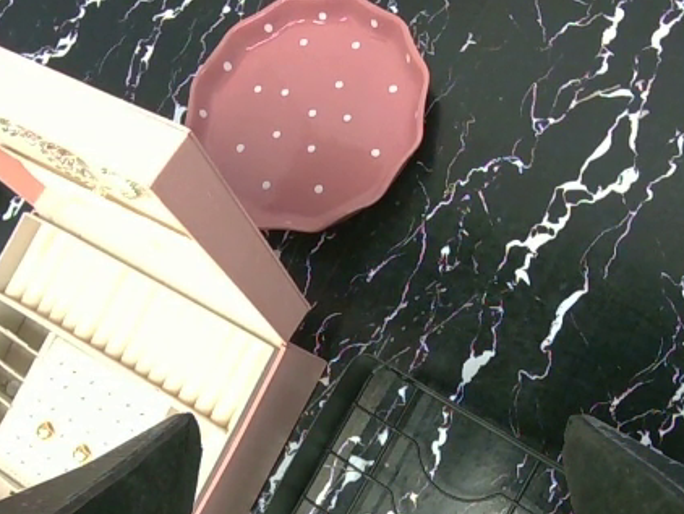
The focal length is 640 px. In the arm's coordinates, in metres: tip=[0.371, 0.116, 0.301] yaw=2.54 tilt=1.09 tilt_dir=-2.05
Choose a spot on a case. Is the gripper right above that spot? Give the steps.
Case: pixel (138, 304)
Where the gripper would land: (486, 460)
Offset right in the image ≈ -0.224 m
Offset up in the image ≈ 0.105 m
Image right, in the arm's axes = (cos(yaw), sin(yaw)) = (cos(2.54), sin(2.54)) = (-0.824, 0.566)
Image up, in the arm's axes = (-sin(yaw), cos(yaw)) = (-0.566, -0.824)
Move = offset right × image right + offset up × image up = -0.224 × (-0.824, 0.566) + 0.105 × (-0.566, -0.824) = (0.125, -0.213) m
New position = tip + move = (0.371, 0.116) + (0.125, -0.213) = (0.496, -0.097) m
Length of the move = √(0.125² + (-0.213)²) = 0.247 m
Lined up (within 0.02 m)? 0.247 ≥ 0.02, so no
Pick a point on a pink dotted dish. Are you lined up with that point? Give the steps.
Pink dotted dish: pixel (307, 101)
Where the gripper would land: (486, 460)
Offset right in the image ≈ -0.125 m
Offset up in the image ≈ 0.274 m
Image right, in the arm's axes = (cos(yaw), sin(yaw)) = (cos(2.54), sin(2.54)) = (-0.824, 0.566)
Image up, in the arm's axes = (-sin(yaw), cos(yaw)) = (-0.566, -0.824)
Move = offset right × image right + offset up × image up = -0.125 × (-0.824, 0.566) + 0.274 × (-0.566, -0.824) = (-0.052, -0.297) m
New position = tip + move = (0.371, 0.116) + (-0.052, -0.297) = (0.319, -0.181) m
Length of the move = √((-0.052)² + (-0.297)²) = 0.302 m
Lined up (within 0.02 m)? 0.302 ≥ 0.02, so no
